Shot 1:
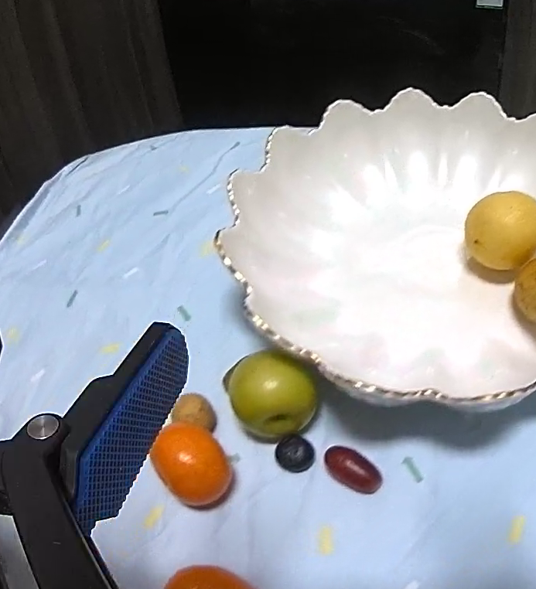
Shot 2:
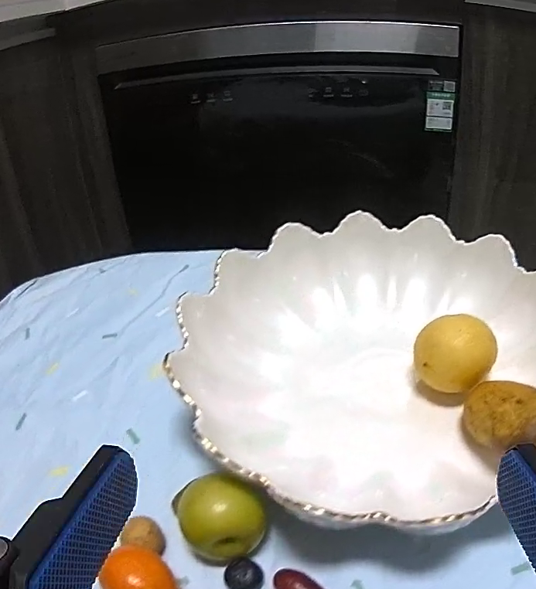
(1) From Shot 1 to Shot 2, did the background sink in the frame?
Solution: yes
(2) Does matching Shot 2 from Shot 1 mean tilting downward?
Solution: no
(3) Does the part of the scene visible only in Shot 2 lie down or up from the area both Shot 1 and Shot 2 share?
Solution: up
